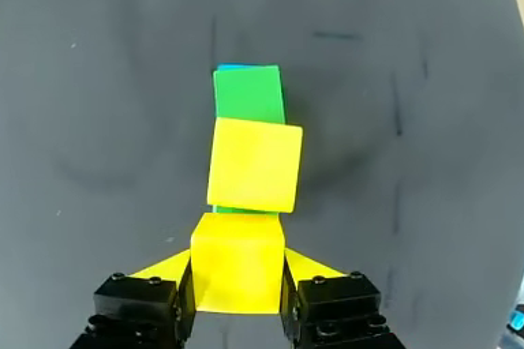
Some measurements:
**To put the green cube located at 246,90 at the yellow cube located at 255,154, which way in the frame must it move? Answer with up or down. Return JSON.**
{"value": "down"}

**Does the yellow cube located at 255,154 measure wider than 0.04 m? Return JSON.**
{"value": false}

